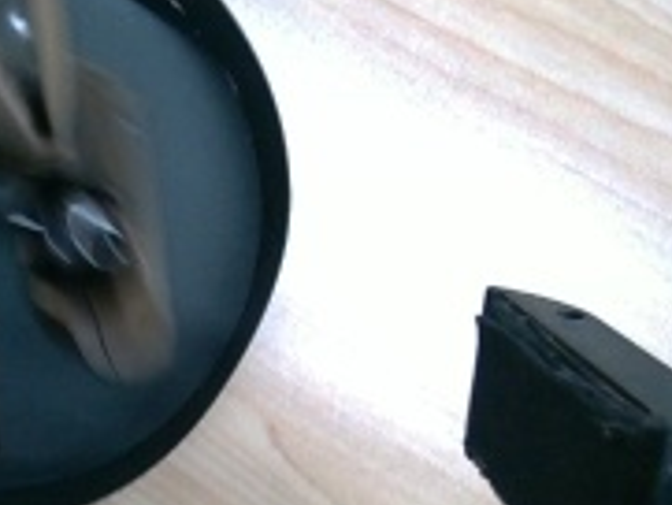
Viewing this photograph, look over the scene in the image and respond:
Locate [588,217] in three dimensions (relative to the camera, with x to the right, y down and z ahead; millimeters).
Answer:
(67, -9, 242)

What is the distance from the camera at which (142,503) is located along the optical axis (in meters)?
0.208

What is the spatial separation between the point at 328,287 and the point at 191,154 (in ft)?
0.170

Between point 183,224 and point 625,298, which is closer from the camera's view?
point 183,224

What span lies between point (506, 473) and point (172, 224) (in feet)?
0.420

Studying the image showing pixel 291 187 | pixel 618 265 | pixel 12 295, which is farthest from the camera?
pixel 618 265

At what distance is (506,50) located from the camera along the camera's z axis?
23.8 centimetres

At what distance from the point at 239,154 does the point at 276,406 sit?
0.225ft

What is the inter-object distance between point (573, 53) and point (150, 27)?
0.381 feet

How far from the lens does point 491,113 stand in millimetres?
236

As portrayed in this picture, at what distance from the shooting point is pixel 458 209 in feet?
0.765

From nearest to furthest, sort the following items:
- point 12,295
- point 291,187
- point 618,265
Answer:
point 12,295, point 291,187, point 618,265

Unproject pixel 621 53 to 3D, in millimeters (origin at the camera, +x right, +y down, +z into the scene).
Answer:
(76, -54, 246)

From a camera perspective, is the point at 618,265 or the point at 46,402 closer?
the point at 46,402

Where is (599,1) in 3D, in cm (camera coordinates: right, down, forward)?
(7.0, -6.8, 24.5)

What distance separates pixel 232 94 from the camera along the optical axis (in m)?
0.217

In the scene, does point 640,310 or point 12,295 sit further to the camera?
point 640,310

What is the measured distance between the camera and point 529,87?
239 millimetres

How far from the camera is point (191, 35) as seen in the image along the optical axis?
214 millimetres

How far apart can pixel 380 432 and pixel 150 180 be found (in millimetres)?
93

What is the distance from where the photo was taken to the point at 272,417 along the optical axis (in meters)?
0.218

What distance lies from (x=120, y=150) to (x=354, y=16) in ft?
0.239

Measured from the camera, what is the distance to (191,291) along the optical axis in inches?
8.37
